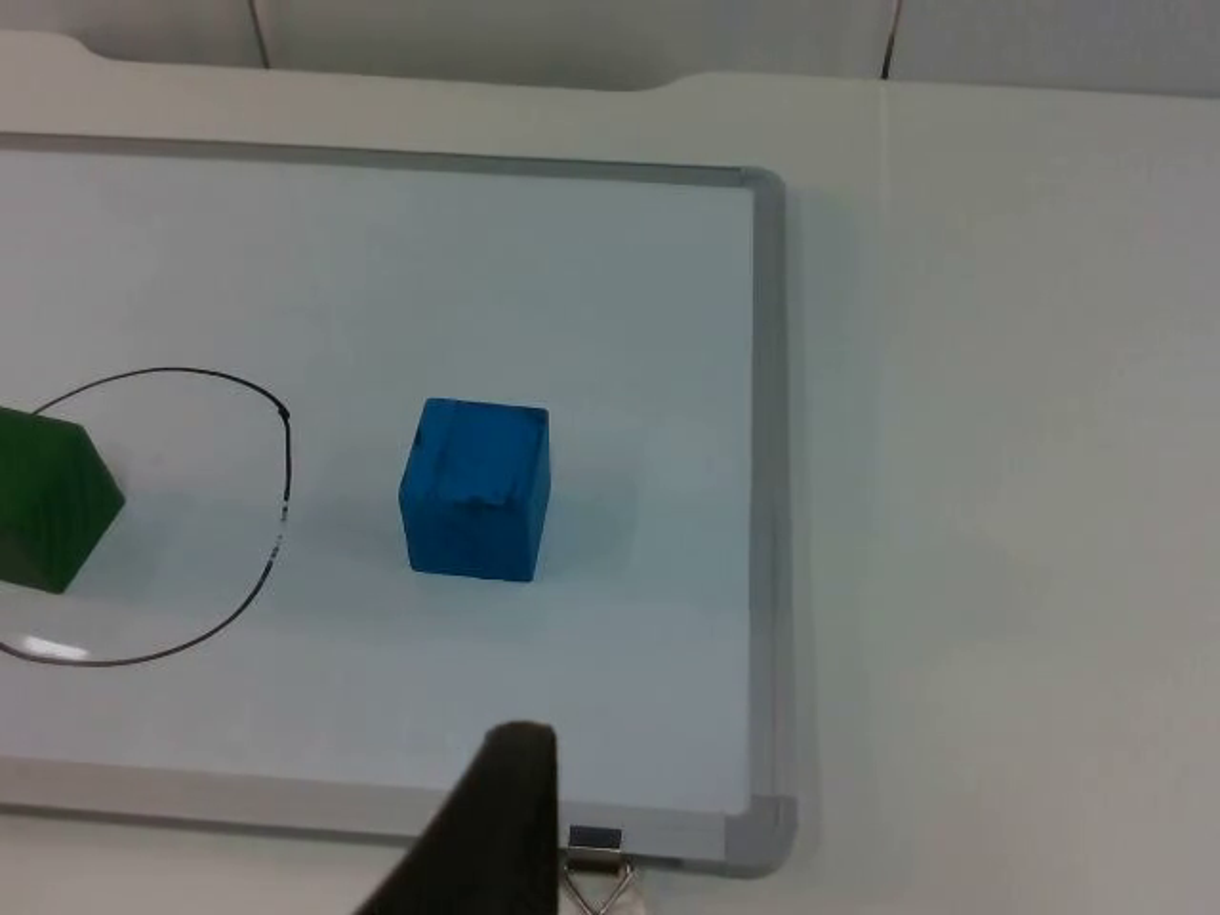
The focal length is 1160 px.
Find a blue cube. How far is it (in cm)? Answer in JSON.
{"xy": [477, 481], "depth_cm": 42.8}
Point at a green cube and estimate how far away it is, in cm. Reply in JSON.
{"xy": [61, 500], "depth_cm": 44.0}
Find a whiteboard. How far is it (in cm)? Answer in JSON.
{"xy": [273, 304], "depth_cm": 56.8}
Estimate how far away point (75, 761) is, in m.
0.412
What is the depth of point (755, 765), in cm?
40.8
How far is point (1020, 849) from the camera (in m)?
0.394
